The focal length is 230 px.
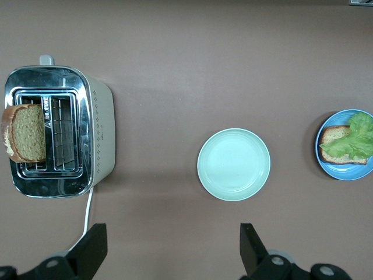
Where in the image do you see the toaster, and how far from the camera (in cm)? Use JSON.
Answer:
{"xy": [99, 133], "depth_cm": 46.4}

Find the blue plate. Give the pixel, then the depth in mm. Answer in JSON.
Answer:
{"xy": [343, 173], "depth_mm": 634}

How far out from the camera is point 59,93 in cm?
40.9

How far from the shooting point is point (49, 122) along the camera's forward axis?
41.4cm

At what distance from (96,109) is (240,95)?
367 mm

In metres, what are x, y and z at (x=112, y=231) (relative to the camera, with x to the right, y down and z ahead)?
(-0.211, 0.249, 0.626)

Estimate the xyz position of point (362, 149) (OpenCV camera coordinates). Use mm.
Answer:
(467, 19, 602)

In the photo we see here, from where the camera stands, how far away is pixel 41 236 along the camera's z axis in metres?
0.615

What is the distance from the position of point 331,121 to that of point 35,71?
707 millimetres

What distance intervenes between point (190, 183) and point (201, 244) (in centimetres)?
18.3

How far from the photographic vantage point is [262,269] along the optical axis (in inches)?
3.88

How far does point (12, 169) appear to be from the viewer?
41.6 cm

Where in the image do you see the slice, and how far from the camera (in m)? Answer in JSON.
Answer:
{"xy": [26, 131], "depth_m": 0.396}

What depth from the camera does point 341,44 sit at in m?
0.614

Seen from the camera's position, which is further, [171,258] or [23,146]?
[171,258]

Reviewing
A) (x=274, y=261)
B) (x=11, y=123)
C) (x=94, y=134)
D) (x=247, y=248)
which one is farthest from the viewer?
(x=94, y=134)

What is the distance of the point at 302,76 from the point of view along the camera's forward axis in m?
0.616

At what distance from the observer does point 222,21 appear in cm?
59.1

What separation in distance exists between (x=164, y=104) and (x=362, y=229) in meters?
0.688

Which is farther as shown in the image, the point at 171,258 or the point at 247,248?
the point at 171,258
